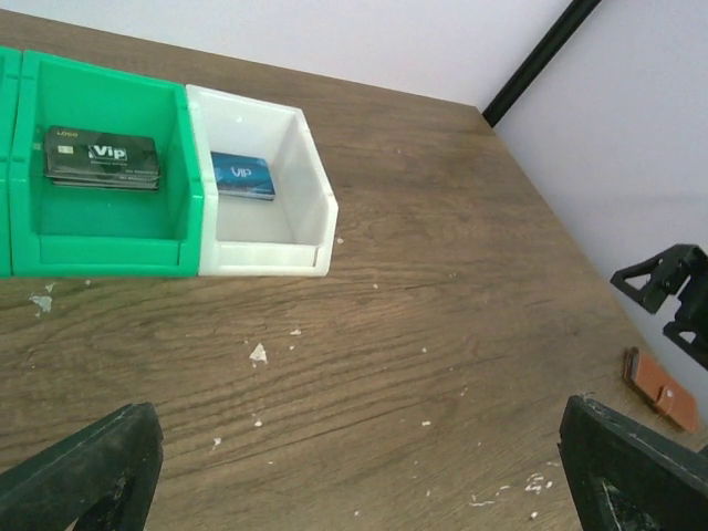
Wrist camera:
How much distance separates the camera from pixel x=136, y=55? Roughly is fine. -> 52 cm
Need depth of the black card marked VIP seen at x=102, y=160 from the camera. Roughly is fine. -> 39 cm
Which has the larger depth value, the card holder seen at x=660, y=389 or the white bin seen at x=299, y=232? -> the card holder
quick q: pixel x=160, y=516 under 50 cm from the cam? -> yes
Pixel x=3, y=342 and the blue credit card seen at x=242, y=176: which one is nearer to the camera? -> pixel x=3, y=342
